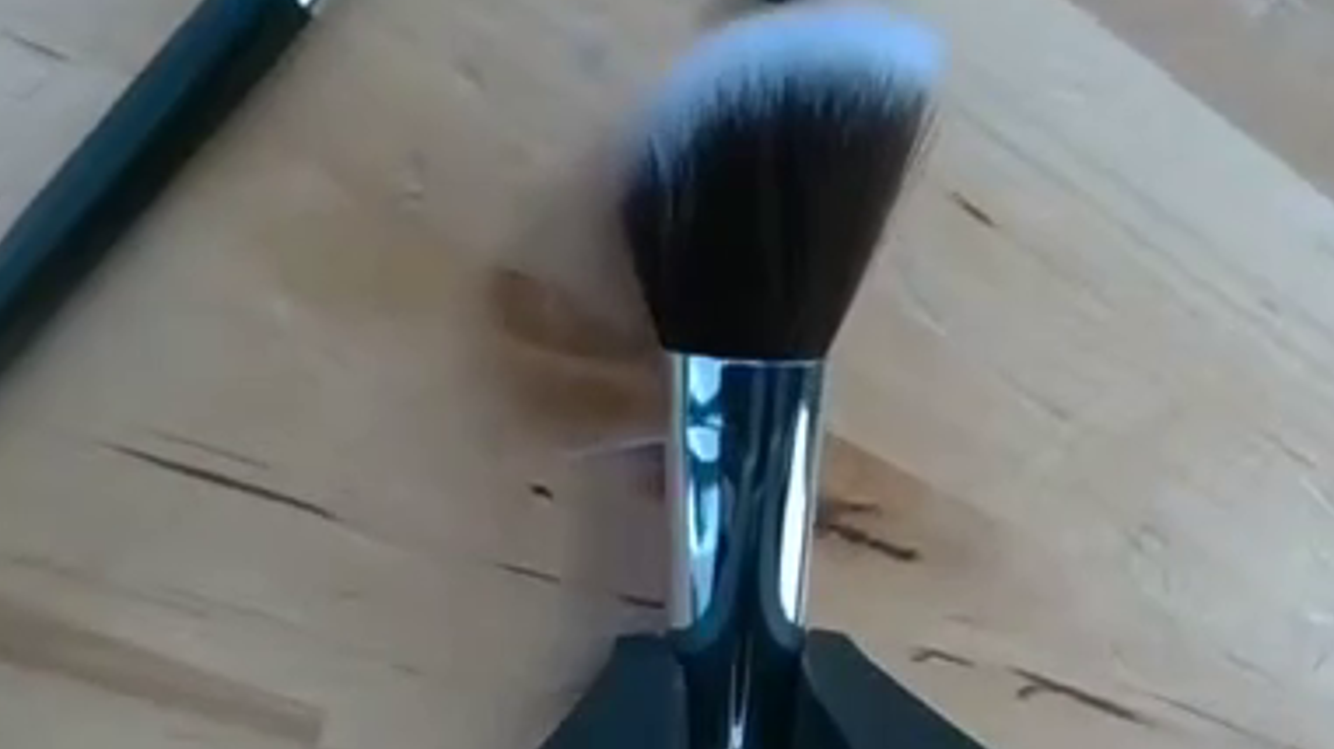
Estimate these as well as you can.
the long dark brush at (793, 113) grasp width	22 millimeters.
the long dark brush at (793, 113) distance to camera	93 millimeters.
